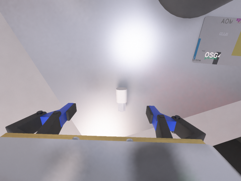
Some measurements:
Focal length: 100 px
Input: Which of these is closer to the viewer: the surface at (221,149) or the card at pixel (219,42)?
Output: the card at pixel (219,42)
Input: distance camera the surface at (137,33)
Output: roughly 13.1 centimeters
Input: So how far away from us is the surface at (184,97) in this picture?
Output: roughly 15.7 centimeters
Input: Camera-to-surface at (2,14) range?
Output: roughly 13.0 centimeters
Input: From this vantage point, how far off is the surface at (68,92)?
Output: roughly 16.1 centimeters
